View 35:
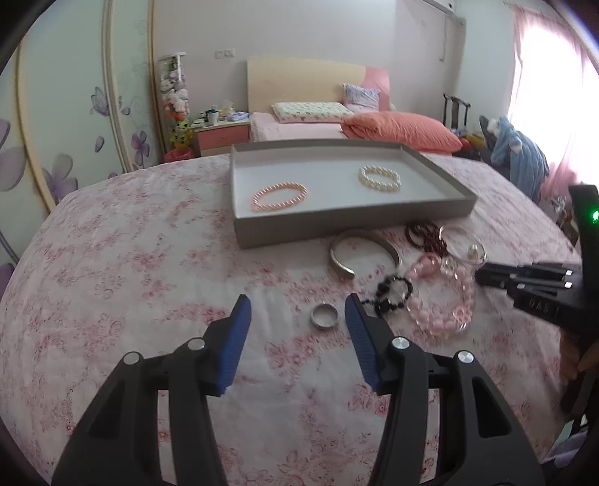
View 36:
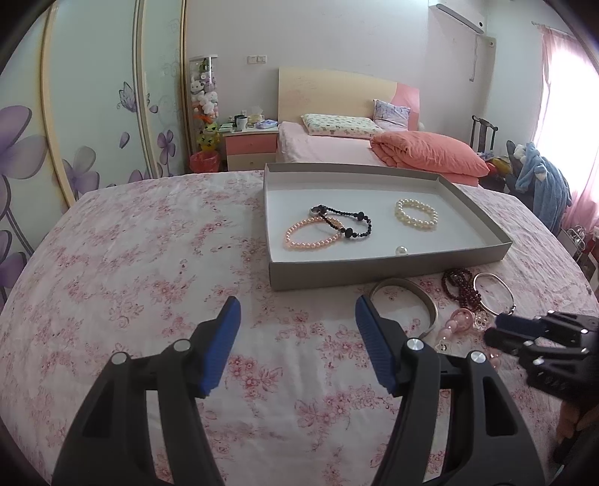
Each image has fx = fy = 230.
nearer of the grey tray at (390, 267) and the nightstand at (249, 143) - the grey tray
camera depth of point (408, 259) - 187mm
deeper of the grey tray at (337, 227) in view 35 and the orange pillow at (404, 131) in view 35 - the orange pillow
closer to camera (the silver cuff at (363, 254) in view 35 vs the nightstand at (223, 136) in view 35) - the silver cuff
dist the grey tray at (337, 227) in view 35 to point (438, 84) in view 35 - 3214mm
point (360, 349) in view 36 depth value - 155mm
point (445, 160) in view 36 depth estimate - 1047mm
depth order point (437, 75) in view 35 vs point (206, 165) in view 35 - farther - point (437, 75) in view 35
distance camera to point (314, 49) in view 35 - 1599mm
